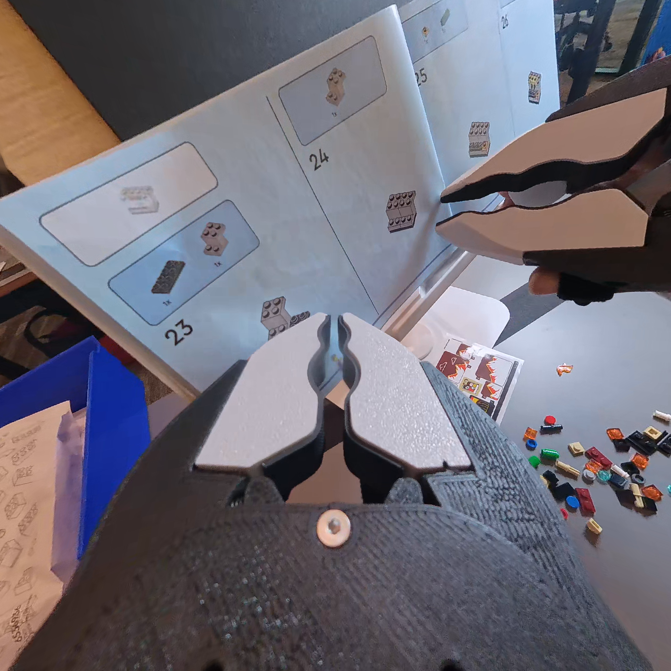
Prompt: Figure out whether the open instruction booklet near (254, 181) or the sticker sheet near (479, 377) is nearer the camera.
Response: The open instruction booklet

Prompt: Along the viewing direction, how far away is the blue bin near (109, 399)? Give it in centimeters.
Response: 33.1 centimetres

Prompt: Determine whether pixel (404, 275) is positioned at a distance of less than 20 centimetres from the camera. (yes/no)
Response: Yes

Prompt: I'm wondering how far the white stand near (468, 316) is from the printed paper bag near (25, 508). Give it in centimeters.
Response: 49.1 centimetres

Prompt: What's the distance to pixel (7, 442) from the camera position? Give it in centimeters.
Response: 29.2 centimetres

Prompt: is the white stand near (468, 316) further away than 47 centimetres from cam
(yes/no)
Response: No

